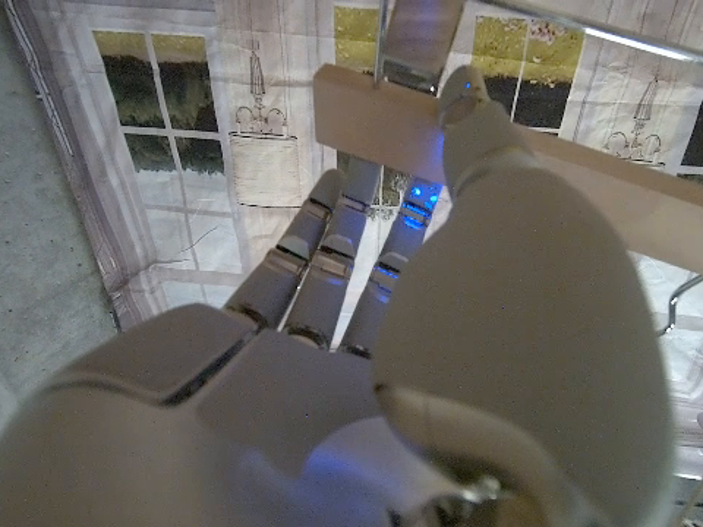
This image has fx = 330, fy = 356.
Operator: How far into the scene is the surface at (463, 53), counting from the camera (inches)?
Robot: ~17.8 inches
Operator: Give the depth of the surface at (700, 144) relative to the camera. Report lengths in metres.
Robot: ~0.442 metres
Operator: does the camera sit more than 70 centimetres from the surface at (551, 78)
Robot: nope
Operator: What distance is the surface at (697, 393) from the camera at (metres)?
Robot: ~0.592 metres
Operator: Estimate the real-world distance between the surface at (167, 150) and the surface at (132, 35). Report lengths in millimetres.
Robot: ~148 millimetres
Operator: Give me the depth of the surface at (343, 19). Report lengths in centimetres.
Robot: ~46.4 centimetres
